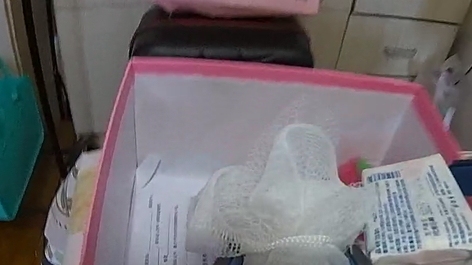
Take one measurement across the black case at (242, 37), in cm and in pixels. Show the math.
Actual span ≈ 34.2 cm
Endpoints: (134, 31), (309, 41)
Span in the image = sqrt((309 - 134)^2 + (41 - 31)^2) = 175 px
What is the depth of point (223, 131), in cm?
29.9
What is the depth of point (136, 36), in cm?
75.8
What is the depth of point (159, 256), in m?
0.27
